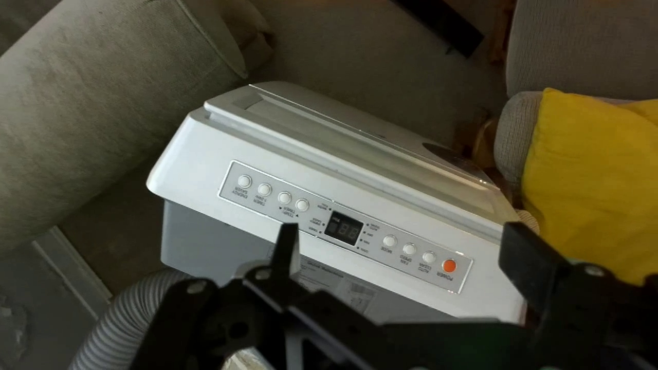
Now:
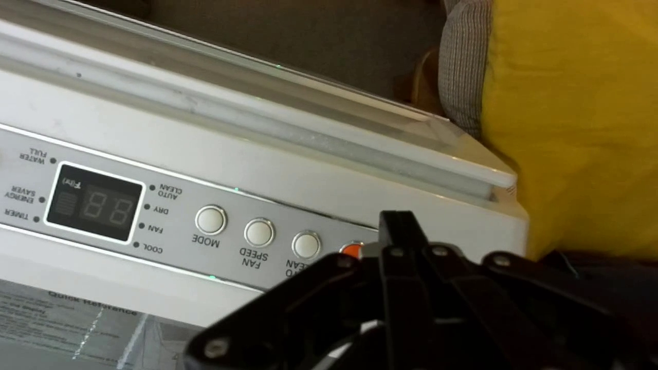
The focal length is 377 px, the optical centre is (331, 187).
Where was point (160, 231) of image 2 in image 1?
[368, 243]
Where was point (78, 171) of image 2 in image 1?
[339, 214]
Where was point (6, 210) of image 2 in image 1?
[309, 227]
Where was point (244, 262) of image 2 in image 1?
[401, 261]
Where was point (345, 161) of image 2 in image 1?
[450, 221]
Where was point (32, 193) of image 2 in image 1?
[320, 221]
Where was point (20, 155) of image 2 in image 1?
[318, 205]
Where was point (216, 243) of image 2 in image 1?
[390, 251]
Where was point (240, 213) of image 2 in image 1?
[402, 239]
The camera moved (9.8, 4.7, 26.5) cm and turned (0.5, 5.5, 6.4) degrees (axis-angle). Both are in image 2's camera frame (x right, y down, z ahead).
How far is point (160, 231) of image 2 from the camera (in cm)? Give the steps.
Match in image 1: (368, 243)
Lens distortion: small
With the camera's turn undone = (368, 243) rotated by (-0.5, -5.5, -6.4) degrees = (338, 244)
Parallax in x = 338 - 160 = 178 px
Pixels from centre = 338 - 331 = 7 px
Depth = (focal length * move right - pixels from centre * move ahead) / parallax = (377 * 9.8 - 7 * 26.5) / 178 = (3694.6 - 185.5) / 178 = 3509.1 / 178 = 19.7 cm
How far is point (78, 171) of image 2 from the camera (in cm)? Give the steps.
Match in image 1: (339, 214)
Lens distortion: small
With the camera's turn undone = (339, 214) rotated by (-0.5, -5.5, -6.4) degrees = (306, 218)
Parallax in x = 306 - 78 = 228 px
Pixels from centre = 306 - 331 = -25 px
Depth = (focal length * move right - pixels from centre * move ahead) / parallax = (377 * 9.8 - (-25) * 26.5) / 228 = (3694.6 - (-662.5)) / 228 = 4357.1 / 228 = 19.1 cm
